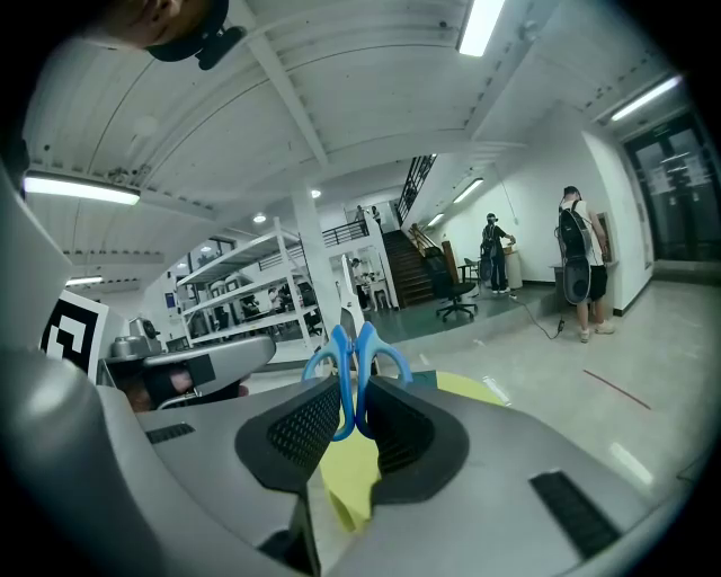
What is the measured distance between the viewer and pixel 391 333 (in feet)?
7.828

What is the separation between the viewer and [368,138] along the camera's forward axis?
1630 millimetres

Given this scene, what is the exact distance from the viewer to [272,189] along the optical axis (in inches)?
74.11

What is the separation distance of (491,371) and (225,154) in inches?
135.44

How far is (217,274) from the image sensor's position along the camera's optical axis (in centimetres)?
193.5

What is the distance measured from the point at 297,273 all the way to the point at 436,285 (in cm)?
182.3

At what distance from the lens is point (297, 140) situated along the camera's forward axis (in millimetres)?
1406

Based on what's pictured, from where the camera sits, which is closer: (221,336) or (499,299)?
(221,336)

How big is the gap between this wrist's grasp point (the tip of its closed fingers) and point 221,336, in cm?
225.0

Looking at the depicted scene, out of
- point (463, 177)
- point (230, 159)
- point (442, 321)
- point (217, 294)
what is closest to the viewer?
point (230, 159)

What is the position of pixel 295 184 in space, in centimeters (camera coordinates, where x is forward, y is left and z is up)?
(184.9, 77.7, 133.7)

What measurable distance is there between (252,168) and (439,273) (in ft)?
9.048

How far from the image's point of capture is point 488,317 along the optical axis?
74.18 inches

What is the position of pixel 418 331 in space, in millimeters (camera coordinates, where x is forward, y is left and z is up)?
(2139, -794, -532)

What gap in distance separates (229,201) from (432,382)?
9.822 feet

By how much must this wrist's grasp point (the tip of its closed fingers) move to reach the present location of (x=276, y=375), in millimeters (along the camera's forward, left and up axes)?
(1923, 1089, -1082)

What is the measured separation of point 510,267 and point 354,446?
3631 millimetres

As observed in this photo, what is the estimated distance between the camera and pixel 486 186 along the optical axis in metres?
2.823

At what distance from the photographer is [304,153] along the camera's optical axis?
1647 mm

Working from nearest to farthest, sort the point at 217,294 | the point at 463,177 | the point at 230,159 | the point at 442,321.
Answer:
the point at 230,159 < the point at 217,294 < the point at 442,321 < the point at 463,177

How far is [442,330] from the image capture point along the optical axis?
1.957m

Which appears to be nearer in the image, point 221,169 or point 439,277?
point 221,169

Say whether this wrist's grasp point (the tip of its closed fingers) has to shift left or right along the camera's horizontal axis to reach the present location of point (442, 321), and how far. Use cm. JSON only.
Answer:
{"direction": "right", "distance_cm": 119.1}

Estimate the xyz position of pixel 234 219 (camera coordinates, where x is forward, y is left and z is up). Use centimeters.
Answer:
(200.1, 174.6, 102.6)

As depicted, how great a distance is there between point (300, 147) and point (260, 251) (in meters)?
1.276

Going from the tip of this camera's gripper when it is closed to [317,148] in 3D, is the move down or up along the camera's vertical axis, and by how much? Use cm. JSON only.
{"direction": "up", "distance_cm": 155.1}
